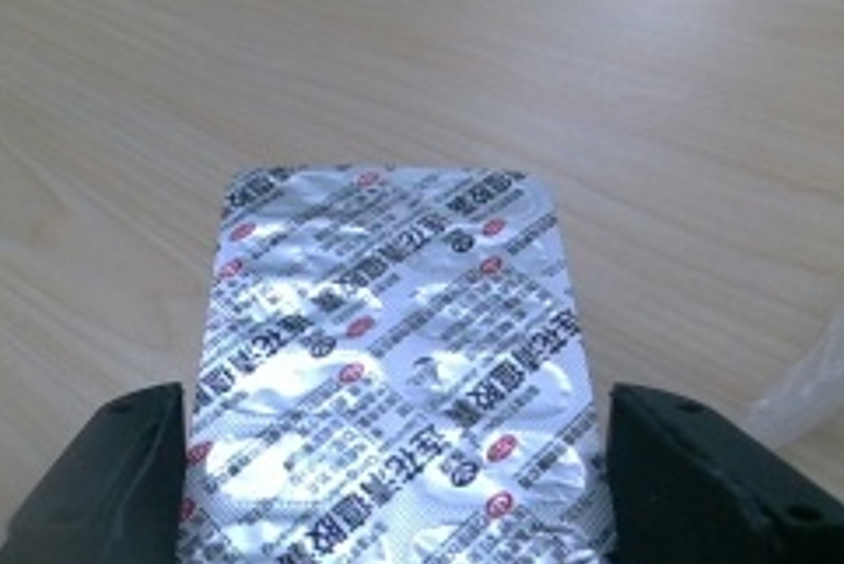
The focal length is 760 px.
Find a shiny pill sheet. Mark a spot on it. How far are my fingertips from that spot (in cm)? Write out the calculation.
Where the fingertips would meet: at (388, 436), depth ≈ 11.2 cm
Shiny pill sheet: at (397, 513), depth ≈ 8.6 cm
Ahead = object depth - fingertip depth = 8.6 - 11.2 = -2.6 cm
Right of the fingertips ≈ -0.1 cm
Down from the fingertips ≈ 0.7 cm
Straight-line distance = √(ahead² + right² + down²) = √((-2.6)² + (-0.1)² + 0.7²) = 2.7 cm
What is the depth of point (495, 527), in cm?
8.5
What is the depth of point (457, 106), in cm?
29.0
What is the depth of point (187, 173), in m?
0.28
